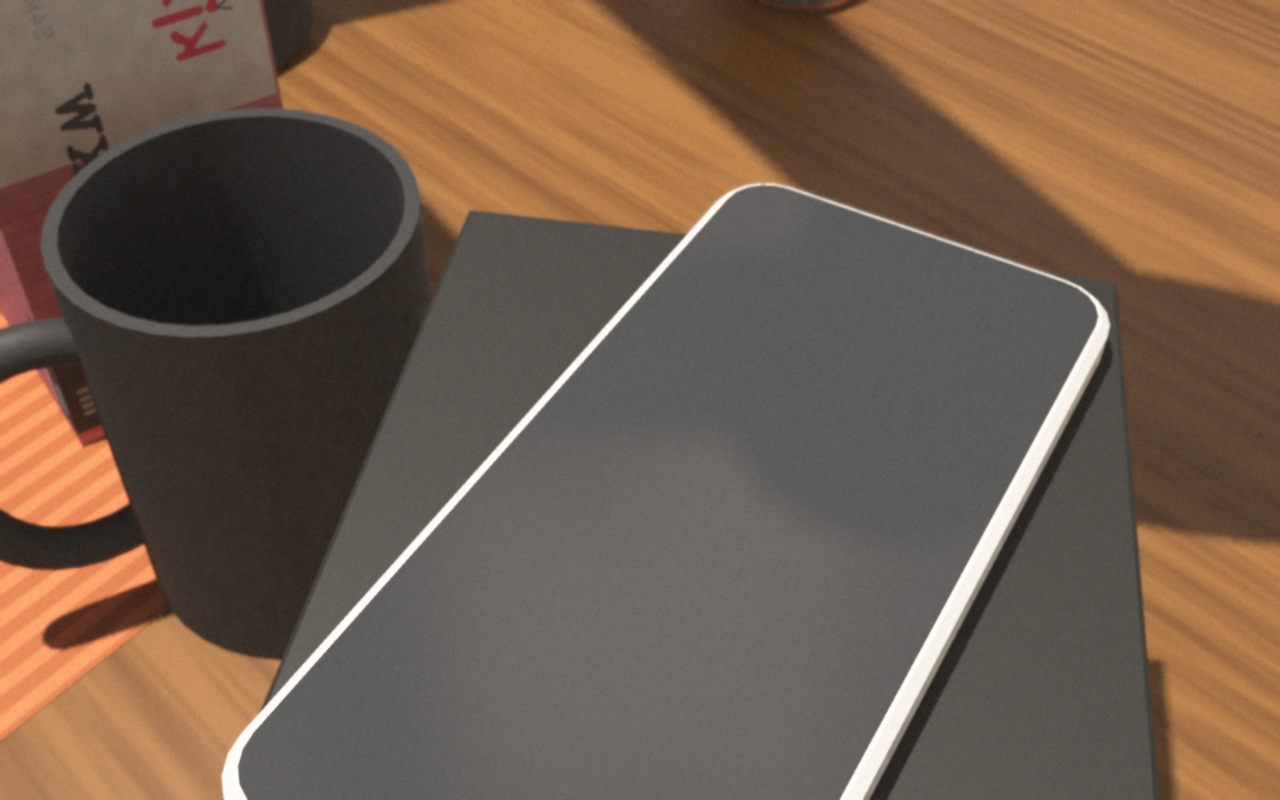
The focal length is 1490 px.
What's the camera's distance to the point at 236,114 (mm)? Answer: 324 millimetres
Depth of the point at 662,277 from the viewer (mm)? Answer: 243 millimetres
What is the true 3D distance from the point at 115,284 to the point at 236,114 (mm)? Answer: 45 millimetres
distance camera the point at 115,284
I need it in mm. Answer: 325 millimetres
